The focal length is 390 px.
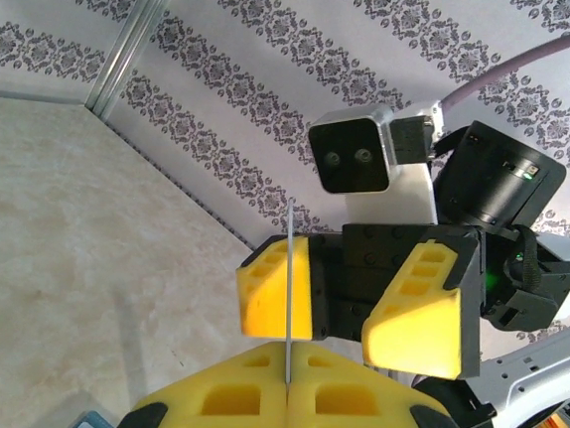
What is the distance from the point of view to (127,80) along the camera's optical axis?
80.9cm

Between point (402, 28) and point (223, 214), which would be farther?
point (223, 214)

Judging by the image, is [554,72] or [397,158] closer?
[397,158]

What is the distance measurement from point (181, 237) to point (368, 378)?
21.88 inches

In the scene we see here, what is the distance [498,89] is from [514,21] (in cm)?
10.3

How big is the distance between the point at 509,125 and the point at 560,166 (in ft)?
1.475

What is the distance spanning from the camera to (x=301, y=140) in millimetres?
734

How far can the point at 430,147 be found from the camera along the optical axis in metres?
0.196

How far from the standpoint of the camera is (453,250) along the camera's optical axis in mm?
165

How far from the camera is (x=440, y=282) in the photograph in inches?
5.74

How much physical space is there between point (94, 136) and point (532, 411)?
29.24 inches

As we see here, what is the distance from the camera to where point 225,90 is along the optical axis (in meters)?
0.758

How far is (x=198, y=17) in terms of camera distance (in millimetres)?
748

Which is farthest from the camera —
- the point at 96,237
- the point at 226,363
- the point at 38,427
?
the point at 96,237

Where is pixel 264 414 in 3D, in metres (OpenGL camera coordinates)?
(-0.003, -0.032, -0.061)

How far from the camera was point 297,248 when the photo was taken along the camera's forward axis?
0.208 meters

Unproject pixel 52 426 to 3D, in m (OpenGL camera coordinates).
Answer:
(-0.172, -0.157, -0.282)

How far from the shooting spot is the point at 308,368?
7.7cm

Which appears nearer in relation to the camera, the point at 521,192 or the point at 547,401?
the point at 521,192

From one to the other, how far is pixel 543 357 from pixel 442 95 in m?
0.432

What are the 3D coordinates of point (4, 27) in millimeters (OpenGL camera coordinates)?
(-412, 274, -571)

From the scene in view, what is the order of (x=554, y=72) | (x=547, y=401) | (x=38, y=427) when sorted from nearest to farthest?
(x=38, y=427)
(x=547, y=401)
(x=554, y=72)

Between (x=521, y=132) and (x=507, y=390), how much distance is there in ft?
1.407
